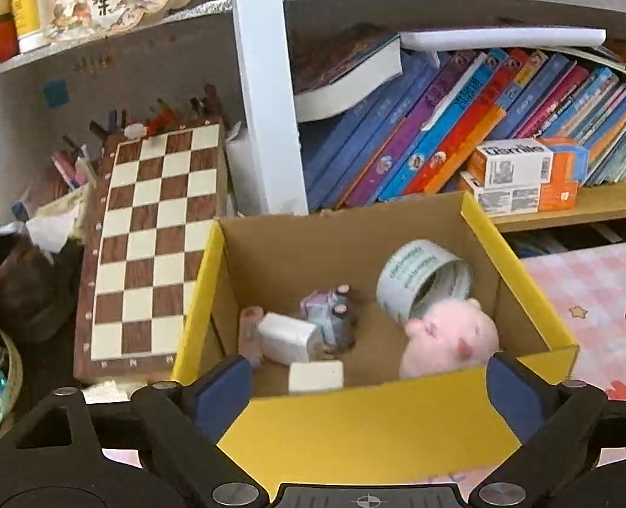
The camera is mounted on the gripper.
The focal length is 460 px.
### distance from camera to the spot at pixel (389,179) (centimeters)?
Roughly 53.9 centimeters

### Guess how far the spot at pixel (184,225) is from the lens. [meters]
Roughly 0.431 meters

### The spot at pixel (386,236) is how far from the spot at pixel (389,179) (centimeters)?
Roughly 13.6 centimeters

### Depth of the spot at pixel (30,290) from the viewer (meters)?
Roughly 0.370 meters

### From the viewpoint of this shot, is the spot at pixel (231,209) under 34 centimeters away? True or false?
False

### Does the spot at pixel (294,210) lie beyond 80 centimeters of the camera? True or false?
False

